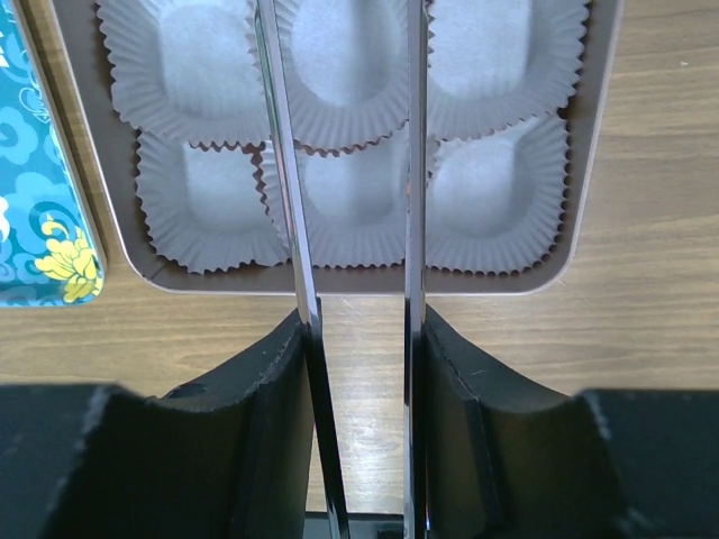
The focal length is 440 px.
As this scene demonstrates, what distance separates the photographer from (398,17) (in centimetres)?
18.1

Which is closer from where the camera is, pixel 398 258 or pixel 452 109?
pixel 452 109

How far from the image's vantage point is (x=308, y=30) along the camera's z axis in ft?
0.606

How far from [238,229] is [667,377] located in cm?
26.5

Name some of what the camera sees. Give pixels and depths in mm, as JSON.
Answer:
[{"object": "lined tin", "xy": [84, 67], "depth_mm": 157}]

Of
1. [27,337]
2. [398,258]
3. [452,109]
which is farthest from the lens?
[27,337]

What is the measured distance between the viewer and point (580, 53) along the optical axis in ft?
0.534

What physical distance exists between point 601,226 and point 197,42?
0.692 feet

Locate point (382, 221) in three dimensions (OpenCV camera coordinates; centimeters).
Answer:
(0.9, -2.5, 21.6)

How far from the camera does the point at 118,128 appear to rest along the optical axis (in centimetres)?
17.8

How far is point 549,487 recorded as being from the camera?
1.66 inches

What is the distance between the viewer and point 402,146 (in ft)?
0.655

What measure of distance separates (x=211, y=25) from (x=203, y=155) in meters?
0.057

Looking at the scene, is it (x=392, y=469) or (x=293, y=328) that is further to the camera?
(x=392, y=469)

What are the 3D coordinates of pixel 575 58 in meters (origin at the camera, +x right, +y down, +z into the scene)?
(0.080, -0.080, 0.164)

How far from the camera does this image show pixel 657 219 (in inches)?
8.58

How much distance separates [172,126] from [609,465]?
0.200 m

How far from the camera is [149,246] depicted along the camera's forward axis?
196 mm
